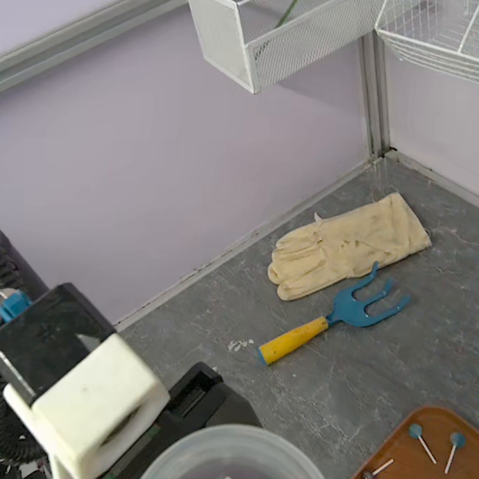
The true length of the cream glove @ (326, 253), not its pixel size, is 9.7 in.
The estimated depth of the cream glove @ (326, 253) from the camera is 29.0 in.
